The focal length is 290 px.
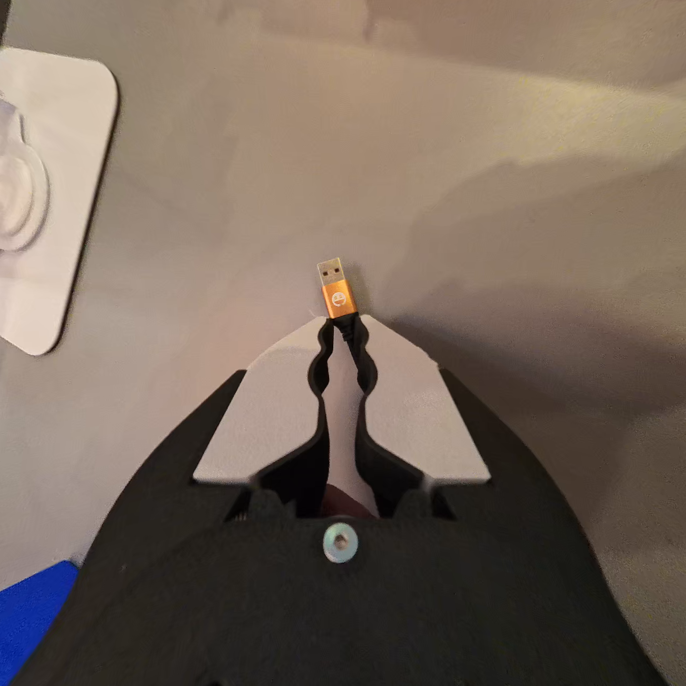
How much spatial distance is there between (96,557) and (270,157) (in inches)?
7.52

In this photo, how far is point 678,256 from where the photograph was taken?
115 millimetres

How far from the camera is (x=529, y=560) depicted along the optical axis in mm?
50

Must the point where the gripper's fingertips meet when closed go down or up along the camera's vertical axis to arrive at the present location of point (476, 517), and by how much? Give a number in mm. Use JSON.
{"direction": "down", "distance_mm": 44}

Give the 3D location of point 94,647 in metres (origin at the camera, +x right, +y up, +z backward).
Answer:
(-0.033, -0.041, -0.039)

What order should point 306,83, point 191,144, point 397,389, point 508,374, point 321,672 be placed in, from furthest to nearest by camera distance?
point 191,144 > point 306,83 > point 508,374 > point 397,389 > point 321,672

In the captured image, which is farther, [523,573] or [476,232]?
[476,232]

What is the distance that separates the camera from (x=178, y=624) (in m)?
0.041

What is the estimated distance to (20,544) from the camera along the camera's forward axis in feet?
0.800

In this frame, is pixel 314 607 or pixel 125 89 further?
pixel 125 89

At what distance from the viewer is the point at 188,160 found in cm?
18.9

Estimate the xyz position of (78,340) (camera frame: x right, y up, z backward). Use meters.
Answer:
(-0.205, 0.002, -0.223)

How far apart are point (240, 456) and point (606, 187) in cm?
17.3

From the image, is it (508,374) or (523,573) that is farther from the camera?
(508,374)

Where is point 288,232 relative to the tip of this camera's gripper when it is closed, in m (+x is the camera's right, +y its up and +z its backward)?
(-0.032, 0.054, -0.025)

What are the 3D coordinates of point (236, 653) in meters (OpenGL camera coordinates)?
(-0.014, -0.041, -0.038)

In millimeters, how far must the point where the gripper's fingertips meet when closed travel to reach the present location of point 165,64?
220

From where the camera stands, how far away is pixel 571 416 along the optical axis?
12.6 centimetres

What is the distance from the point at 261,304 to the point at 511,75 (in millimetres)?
167

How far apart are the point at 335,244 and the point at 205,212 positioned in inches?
3.68

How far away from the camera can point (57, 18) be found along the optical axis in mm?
227

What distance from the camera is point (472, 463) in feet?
0.216

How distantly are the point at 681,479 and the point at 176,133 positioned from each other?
323 mm

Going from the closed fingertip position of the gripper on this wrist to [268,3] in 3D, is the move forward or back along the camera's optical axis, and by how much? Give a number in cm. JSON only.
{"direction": "forward", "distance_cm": 2.7}

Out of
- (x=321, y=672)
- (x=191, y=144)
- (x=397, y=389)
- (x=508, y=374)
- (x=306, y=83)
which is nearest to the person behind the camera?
(x=321, y=672)

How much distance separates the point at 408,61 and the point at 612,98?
9.3 centimetres

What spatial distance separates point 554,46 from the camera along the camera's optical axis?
127 millimetres
